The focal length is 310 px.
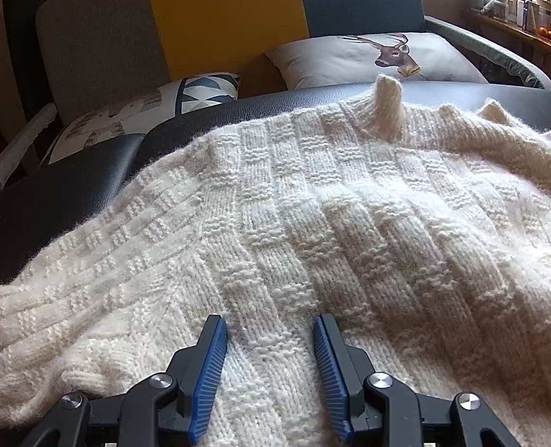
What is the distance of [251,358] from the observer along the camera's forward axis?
0.344 ft

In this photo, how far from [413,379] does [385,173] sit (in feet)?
0.381

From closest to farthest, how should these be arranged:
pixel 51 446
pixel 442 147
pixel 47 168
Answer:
pixel 51 446, pixel 442 147, pixel 47 168

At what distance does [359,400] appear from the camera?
6.9cm

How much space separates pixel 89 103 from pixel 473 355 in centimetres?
95.0

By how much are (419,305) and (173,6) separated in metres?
0.833

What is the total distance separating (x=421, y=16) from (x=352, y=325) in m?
0.969

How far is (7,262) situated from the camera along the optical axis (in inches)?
7.86

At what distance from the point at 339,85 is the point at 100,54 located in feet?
2.322

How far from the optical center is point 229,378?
9.8 cm

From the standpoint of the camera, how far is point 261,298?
4.74 inches

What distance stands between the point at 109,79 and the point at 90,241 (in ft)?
2.431

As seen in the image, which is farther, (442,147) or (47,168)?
(47,168)

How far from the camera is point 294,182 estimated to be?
6.65 inches

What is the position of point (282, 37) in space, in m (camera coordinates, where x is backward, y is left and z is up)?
(-0.692, -0.021, 0.486)

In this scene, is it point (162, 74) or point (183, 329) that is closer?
point (183, 329)

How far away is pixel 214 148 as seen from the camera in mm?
199

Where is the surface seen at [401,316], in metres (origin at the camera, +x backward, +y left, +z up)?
(-0.106, -0.048, -0.035)

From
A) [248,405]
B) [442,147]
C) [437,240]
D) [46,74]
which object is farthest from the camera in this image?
[46,74]

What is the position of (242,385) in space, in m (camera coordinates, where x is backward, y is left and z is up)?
(-0.096, 0.012, -0.056)

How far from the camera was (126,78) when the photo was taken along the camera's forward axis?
0.692 meters

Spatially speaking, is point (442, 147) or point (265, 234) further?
point (442, 147)

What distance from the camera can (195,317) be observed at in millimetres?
117
